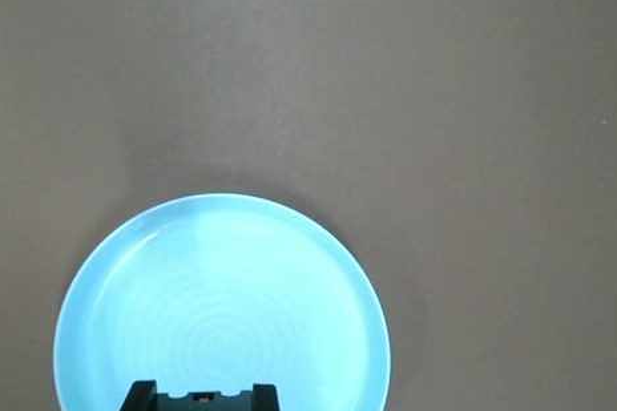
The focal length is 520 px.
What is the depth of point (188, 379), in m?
0.298
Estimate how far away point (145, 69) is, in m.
0.297
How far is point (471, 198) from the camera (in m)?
0.296
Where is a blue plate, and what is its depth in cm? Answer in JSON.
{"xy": [221, 293], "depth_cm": 29.7}
